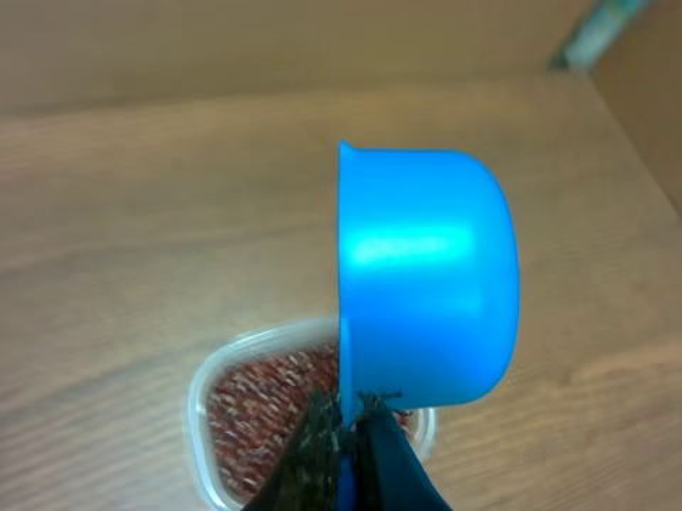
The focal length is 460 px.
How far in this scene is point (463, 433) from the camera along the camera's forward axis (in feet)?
1.258

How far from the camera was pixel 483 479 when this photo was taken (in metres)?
0.371

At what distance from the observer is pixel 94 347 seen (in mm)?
363

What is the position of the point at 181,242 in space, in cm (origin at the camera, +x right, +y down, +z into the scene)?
(-14.0, -1.2, 41.2)

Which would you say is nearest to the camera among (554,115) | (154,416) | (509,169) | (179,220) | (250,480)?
(250,480)

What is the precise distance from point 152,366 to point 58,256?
125 mm

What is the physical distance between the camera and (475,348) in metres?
0.115

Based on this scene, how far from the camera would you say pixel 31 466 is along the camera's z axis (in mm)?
323

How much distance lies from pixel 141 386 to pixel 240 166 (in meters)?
0.219

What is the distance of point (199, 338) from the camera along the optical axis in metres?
0.379

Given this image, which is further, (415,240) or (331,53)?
(331,53)

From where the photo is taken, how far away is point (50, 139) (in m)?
0.431

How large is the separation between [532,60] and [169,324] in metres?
0.542

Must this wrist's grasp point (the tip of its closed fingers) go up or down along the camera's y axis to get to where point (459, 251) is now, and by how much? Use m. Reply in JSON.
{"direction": "up", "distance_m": 0.035}

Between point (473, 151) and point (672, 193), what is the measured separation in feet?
0.858

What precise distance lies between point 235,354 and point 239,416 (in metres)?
0.044

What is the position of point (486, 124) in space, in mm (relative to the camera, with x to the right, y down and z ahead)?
(175, -157, 542)

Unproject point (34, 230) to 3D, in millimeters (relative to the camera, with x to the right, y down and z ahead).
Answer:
(-255, -21, 393)

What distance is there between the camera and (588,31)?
568 mm

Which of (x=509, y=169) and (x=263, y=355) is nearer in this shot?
(x=263, y=355)

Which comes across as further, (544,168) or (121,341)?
(544,168)

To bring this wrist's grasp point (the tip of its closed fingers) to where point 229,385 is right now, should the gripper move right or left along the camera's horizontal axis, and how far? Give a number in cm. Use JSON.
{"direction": "left", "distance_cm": 8.0}

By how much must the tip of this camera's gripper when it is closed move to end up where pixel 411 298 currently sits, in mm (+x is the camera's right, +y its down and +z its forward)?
(13, -24, 14)

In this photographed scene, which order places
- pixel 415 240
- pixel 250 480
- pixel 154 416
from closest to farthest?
pixel 415 240, pixel 250 480, pixel 154 416

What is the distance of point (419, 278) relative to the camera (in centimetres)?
10.9

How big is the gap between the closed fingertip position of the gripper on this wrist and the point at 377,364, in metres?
0.020

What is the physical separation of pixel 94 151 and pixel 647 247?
0.588m
